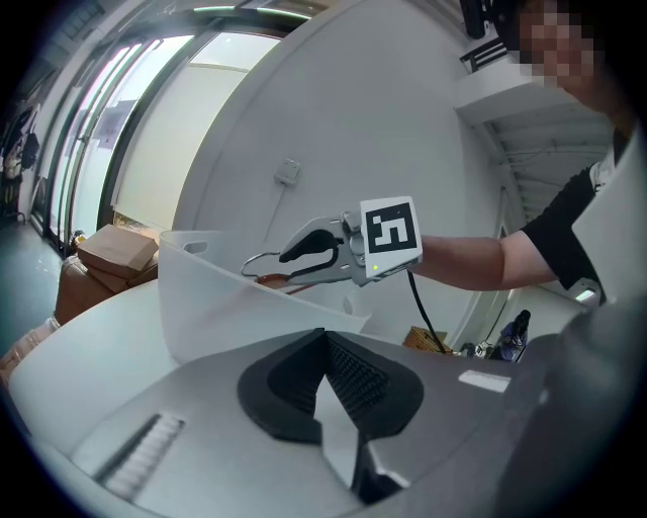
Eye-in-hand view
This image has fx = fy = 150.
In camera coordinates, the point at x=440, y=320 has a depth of 1053 millimeters.
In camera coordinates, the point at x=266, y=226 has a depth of 589 millimeters.
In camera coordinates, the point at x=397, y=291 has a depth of 822 millimeters.
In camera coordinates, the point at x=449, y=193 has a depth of 810 millimeters.
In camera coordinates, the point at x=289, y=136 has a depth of 527 millimeters.
